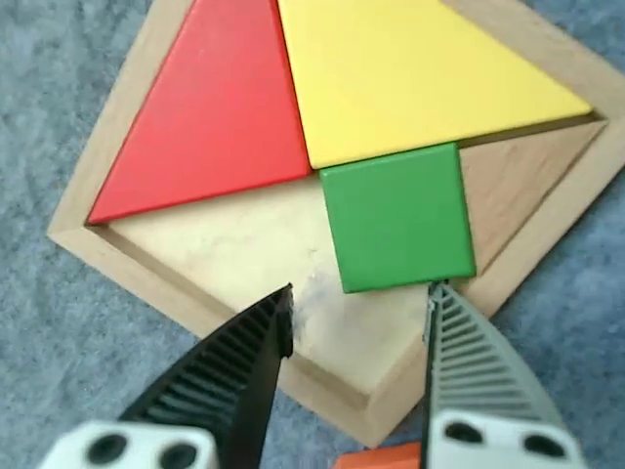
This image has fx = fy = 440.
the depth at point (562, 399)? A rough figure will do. ~6 in
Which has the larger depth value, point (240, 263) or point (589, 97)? point (240, 263)
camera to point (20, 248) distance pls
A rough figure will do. ~6 in
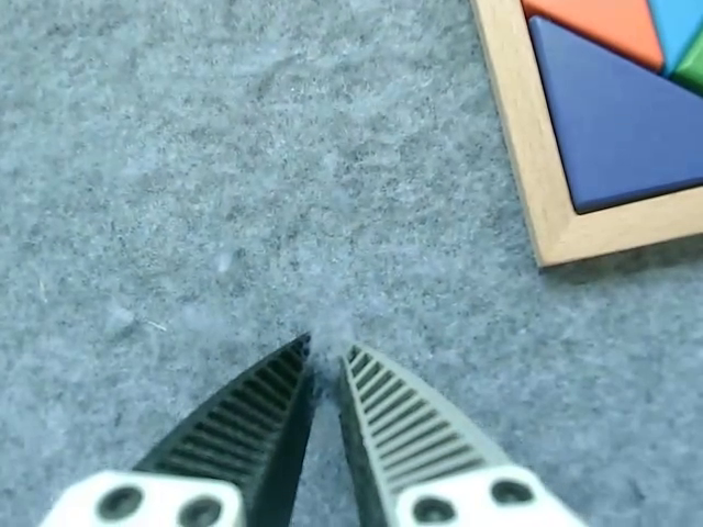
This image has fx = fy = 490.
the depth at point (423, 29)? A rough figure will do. ~5 in
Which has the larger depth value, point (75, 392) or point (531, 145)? point (75, 392)
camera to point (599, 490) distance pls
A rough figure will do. ~5 in
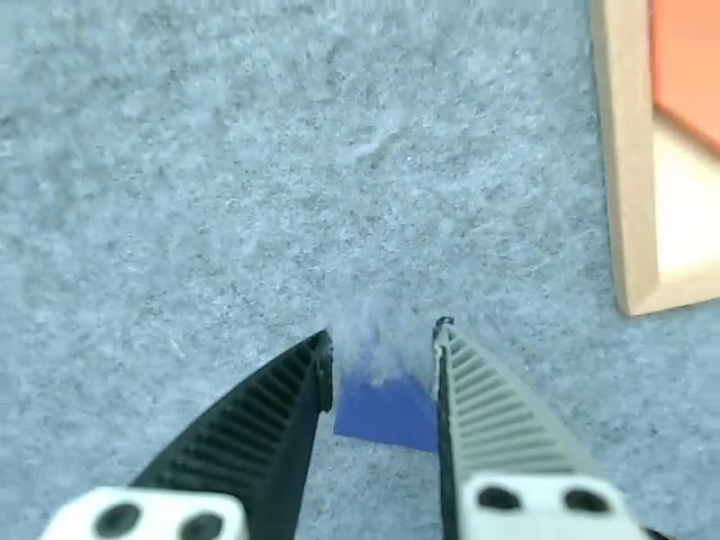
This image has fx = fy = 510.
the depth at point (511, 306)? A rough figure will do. ~6 in
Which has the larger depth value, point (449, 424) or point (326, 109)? point (326, 109)
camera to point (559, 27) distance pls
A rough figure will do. ~5 in
